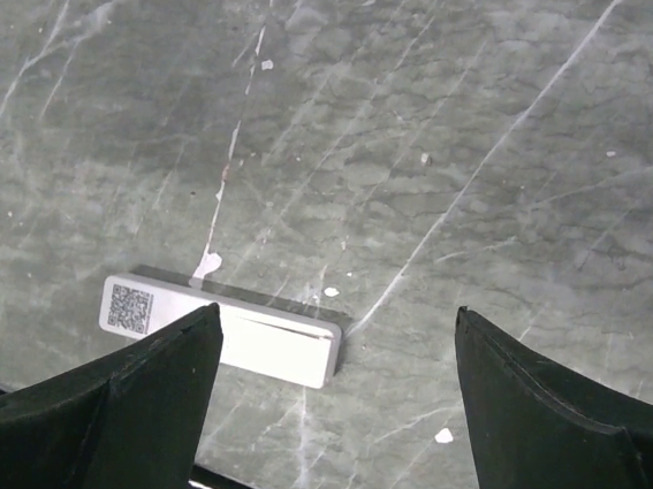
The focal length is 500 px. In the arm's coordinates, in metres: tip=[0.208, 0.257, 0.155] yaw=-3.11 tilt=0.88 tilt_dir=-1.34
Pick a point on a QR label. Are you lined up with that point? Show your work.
QR label: pixel (130, 311)
Where the gripper would land if it went straight down: (404, 285)
Error right in the picture ≈ -0.163 m
Error up in the picture ≈ -0.016 m
Picture right, in the arm's axes = (cos(yaw), sin(yaw)) = (cos(-3.11), sin(-3.11)) = (-1.000, -0.032)
Picture up, in the arm's axes = (-sin(yaw), cos(yaw)) = (0.032, -1.000)
Move = error right × picture right + error up × picture up = -0.163 × (-1.000, -0.032) + (-0.016) × (0.032, -1.000) = (0.162, 0.021) m
Goal = tip + move = (0.208, 0.257) + (0.162, 0.021) = (0.370, 0.278) m
Distance to move = √(0.162² + 0.021²) = 0.163 m
Lined up (within 0.02 m)? 0.163 ≥ 0.02, so no
